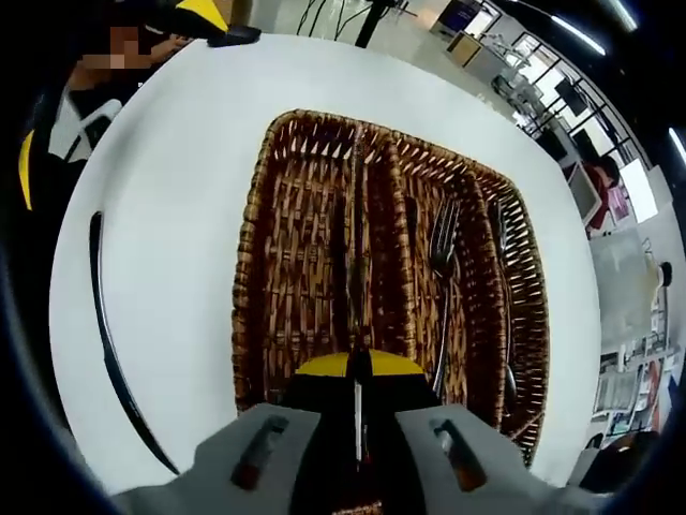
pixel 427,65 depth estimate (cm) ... 231
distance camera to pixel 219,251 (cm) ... 13
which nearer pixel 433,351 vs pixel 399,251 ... pixel 399,251
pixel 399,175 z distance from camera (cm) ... 14
